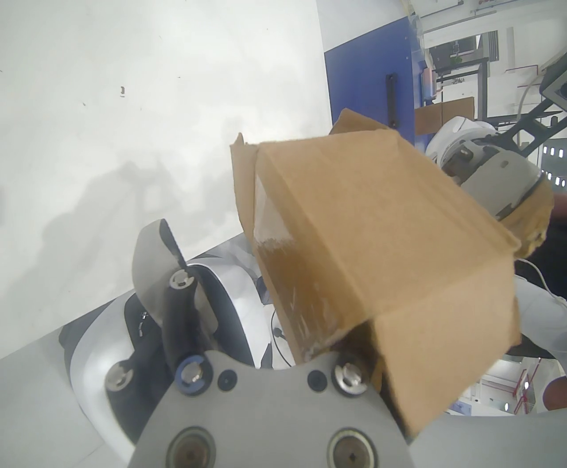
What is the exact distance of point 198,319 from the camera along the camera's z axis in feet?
0.245

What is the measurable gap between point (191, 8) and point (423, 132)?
719 mm

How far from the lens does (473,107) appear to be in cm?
57.5

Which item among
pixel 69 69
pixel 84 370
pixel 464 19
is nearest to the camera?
pixel 69 69

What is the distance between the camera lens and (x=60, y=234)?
18.9 centimetres

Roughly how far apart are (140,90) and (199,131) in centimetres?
8.1

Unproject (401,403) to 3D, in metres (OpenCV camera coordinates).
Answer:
(0.034, 0.046, 0.054)

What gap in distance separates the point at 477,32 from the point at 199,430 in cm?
655.6

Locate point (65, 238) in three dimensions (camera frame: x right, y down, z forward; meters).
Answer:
(-0.202, 0.004, 0.193)

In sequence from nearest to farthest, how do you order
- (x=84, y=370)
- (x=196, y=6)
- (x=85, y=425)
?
1. (x=196, y=6)
2. (x=84, y=370)
3. (x=85, y=425)

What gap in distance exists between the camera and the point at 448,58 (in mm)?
4317

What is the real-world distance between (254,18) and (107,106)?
31.6 cm

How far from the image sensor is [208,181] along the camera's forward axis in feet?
1.014

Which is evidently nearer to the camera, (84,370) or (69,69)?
(69,69)

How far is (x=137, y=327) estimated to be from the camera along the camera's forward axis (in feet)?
1.730

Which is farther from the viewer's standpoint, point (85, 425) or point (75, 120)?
point (85, 425)

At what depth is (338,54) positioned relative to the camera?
597 mm

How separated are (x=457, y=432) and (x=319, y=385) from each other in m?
0.355

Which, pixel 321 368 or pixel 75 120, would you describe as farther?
pixel 75 120

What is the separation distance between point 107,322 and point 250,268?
0.797m

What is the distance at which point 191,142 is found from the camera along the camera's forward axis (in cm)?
28.5

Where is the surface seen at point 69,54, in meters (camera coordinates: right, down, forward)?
(-0.198, -0.173, 0.179)

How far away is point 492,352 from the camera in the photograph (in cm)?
6.5
